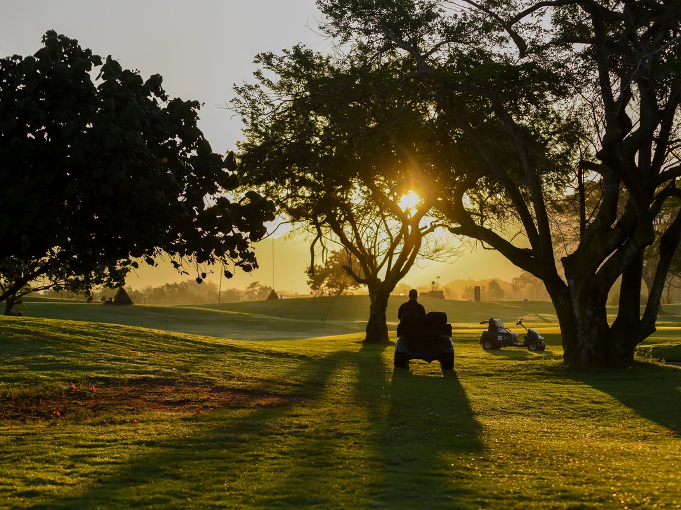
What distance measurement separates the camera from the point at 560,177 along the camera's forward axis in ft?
81.2

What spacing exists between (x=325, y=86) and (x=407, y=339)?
8035mm

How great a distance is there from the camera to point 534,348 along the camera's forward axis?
98.1ft

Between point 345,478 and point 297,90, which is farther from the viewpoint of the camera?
point 297,90

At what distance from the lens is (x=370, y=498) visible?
21.4 feet

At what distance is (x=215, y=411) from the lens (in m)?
12.2

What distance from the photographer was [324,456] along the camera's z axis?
846cm

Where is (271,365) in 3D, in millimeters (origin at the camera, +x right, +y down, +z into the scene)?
(-1984, 3166, 21109)

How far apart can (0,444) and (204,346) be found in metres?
16.1

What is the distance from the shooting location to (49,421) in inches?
436

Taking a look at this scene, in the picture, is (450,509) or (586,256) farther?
(586,256)

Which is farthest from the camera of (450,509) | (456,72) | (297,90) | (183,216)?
(297,90)

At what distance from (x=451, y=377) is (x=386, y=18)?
389 inches

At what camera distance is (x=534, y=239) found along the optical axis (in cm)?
2139

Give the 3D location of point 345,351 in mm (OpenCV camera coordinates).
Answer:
(186, 3738, 28299)

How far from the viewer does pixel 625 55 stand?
17764 mm

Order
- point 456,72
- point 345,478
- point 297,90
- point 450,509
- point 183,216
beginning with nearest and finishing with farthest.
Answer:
point 450,509
point 345,478
point 183,216
point 456,72
point 297,90

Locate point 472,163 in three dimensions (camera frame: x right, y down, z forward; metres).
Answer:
(4.48, -3.10, 24.85)

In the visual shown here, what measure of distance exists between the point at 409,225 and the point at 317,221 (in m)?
4.20

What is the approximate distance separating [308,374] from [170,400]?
6.00m

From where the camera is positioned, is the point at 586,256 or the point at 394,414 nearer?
the point at 394,414

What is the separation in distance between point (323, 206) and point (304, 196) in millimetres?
990

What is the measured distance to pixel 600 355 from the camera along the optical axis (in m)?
19.9
